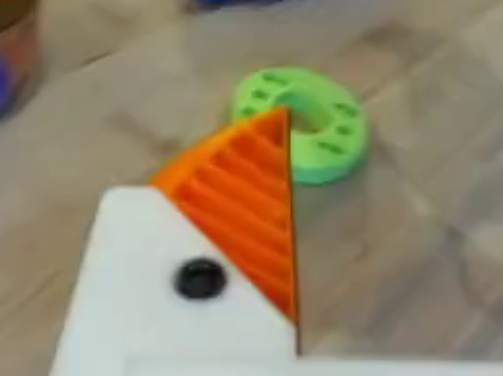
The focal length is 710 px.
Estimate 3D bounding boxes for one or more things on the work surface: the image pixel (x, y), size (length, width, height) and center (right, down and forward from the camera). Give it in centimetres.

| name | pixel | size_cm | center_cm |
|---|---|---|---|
| green ring | [328, 125] | [8.7, 7.0, 2.3] | [3.2, -3.9, 45.1] |

